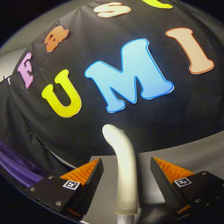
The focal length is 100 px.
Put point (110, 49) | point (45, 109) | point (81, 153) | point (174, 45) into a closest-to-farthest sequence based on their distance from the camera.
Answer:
point (174, 45), point (110, 49), point (45, 109), point (81, 153)

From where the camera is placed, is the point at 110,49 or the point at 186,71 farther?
the point at 110,49

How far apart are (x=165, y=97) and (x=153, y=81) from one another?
99mm

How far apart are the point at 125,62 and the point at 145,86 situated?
151mm

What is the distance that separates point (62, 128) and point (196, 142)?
0.795m

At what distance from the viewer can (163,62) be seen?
1.114 feet

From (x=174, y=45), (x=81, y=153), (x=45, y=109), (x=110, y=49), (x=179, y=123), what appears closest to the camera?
(x=174, y=45)

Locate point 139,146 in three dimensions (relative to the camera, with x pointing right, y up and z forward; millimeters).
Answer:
(168, -252, 588)

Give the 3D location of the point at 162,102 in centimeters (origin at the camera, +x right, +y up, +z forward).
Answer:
(23.3, 5.3, 43.5)

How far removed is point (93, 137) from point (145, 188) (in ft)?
1.873

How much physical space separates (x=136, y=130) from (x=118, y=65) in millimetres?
397

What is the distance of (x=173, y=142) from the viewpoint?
50.7cm

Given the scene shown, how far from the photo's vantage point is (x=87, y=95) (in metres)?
0.547

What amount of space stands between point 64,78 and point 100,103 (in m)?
0.287

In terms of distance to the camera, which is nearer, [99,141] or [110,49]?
[110,49]

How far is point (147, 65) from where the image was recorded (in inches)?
14.67

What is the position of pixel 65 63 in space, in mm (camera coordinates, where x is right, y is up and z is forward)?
(-278, 321, 483)

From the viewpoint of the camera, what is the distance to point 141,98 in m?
0.462

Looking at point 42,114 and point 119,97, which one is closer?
point 119,97

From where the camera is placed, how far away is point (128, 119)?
1.765 feet

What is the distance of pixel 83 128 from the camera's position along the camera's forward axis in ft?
2.195

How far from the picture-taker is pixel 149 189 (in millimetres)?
142

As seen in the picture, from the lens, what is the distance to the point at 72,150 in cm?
80.8
